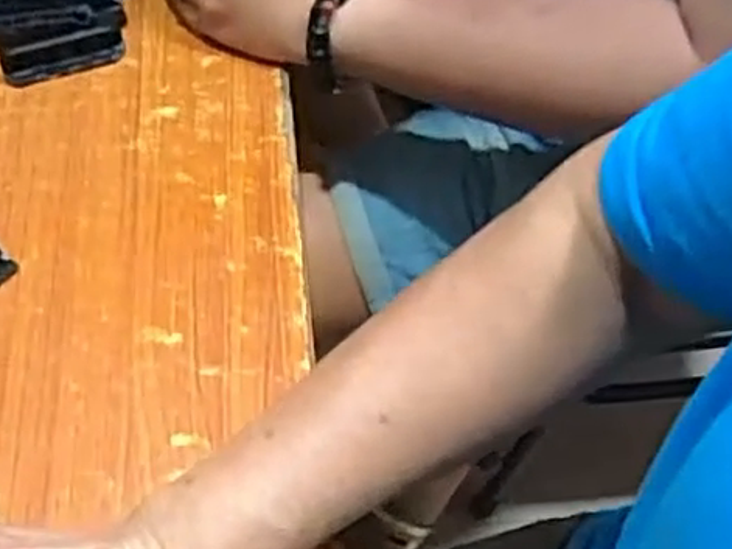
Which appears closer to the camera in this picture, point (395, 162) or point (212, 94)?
point (212, 94)

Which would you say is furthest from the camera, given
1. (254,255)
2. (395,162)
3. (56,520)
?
(395,162)

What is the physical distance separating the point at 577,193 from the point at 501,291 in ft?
0.150

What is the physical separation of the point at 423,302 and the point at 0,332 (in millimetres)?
222

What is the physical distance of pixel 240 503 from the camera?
0.369 metres

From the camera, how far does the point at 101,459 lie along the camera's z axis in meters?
0.439

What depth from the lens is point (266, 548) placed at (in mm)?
368

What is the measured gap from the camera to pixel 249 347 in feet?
1.564

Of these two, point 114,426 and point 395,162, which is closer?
point 114,426

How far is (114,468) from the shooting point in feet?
1.430

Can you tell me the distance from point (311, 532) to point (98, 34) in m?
0.355

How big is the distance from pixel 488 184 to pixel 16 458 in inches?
13.41

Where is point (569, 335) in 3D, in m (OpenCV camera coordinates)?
(0.074, 0.023, 0.377)

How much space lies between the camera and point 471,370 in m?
0.376

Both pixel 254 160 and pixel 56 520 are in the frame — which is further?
pixel 254 160

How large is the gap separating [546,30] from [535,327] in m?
0.198

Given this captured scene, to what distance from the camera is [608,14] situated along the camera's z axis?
502mm

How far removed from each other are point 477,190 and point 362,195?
0.072 meters

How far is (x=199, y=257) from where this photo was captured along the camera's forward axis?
50.9cm

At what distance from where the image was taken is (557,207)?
0.382 meters

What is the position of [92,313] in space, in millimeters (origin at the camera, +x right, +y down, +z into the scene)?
(-137, 20, 485)

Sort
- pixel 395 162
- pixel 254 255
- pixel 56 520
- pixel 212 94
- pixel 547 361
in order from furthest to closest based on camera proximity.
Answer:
pixel 395 162, pixel 212 94, pixel 254 255, pixel 56 520, pixel 547 361

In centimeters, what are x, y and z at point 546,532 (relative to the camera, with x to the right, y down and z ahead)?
(9.8, 14.2, 55.9)
